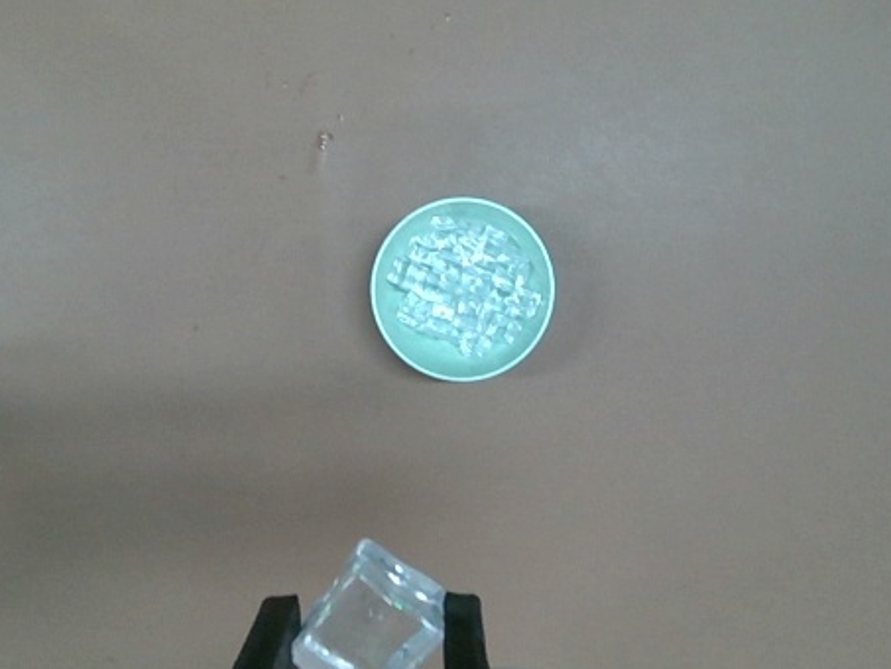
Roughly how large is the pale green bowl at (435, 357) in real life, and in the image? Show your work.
True span ≈ 13.6 cm
Opposite edges: (397, 354), (527, 225)
Span in pixels = √((527 − 397)² + (354 − 225)²) = 183 px
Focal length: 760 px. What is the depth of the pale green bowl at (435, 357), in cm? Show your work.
Depth = focal length × true span ÷ span in pixels = 760 × 13.6 ÷ 183 = 56.5 cm
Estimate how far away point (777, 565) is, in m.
0.63
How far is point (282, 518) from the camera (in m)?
0.64
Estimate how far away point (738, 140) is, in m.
0.58
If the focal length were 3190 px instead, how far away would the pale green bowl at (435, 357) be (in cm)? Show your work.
Depth = focal length × true span ÷ span in pixels = 3190 × 13.6 ÷ 183 = 237.1 cm
